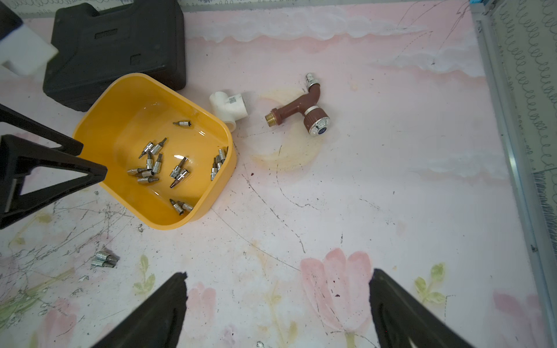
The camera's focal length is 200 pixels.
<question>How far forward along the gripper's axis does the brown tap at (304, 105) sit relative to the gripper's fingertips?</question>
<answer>Approx. 27.1 centimetres.</answer>
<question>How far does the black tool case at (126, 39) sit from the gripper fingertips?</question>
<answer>Around 44.6 centimetres to the black tool case at (126, 39).</answer>
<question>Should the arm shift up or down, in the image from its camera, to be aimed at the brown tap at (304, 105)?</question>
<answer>Up, in the camera frame.</answer>
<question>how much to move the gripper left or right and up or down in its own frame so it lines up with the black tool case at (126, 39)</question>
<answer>The in-plane displacement from the gripper axis to the black tool case at (126, 39) amounts to 26.5 centimetres to the left and 12.7 centimetres up.</answer>
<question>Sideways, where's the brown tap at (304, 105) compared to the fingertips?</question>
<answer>Probably 4.5 centimetres to the right.</answer>
